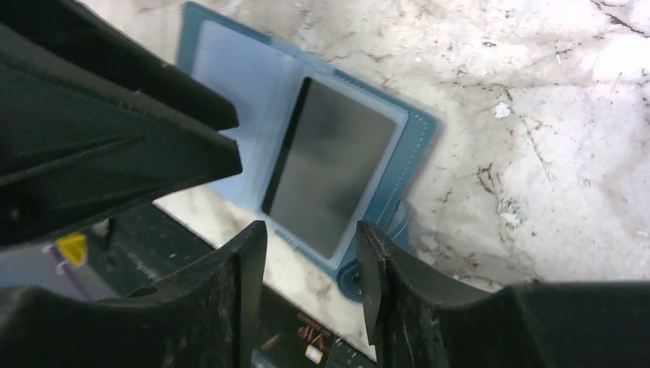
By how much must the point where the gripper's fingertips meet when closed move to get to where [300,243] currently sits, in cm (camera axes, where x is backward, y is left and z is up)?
(-4.3, 0.9, -1.5)

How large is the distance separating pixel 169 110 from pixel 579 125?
0.488 ft

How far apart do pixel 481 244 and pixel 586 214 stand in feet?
0.13

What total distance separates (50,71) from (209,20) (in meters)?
0.11

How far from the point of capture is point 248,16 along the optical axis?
0.623 ft

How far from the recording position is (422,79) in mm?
148

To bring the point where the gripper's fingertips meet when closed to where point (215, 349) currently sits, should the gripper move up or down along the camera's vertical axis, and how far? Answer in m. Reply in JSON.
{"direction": "down", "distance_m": 0.020}

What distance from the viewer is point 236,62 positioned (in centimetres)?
18.2

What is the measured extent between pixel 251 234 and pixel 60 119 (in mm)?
69

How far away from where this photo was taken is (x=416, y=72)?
149 millimetres

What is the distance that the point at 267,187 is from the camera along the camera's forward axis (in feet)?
0.63

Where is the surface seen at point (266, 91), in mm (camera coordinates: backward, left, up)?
(-178, 33, 51)

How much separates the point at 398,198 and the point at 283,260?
9.3 centimetres

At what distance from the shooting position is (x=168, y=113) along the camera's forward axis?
4.40 inches

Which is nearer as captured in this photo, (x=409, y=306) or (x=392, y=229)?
(x=409, y=306)

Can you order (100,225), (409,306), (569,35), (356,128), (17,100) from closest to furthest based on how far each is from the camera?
(409,306)
(17,100)
(569,35)
(356,128)
(100,225)

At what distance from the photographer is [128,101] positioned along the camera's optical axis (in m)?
0.10

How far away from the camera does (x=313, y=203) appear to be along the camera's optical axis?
7.12 inches

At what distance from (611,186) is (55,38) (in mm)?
217

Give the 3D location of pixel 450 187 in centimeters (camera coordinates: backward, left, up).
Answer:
(-15.1, -5.6, 0.0)

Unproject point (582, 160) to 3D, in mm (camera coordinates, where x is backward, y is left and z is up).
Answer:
(-125, -97, 10)

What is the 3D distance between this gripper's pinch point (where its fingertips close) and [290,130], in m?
0.06

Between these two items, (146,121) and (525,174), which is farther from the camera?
(525,174)

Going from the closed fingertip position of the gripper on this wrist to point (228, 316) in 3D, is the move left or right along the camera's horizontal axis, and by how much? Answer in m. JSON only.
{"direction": "left", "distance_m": 0.019}

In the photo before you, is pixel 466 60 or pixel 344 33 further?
pixel 344 33

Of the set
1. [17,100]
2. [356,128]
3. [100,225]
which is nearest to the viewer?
[17,100]

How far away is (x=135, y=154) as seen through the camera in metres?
0.11
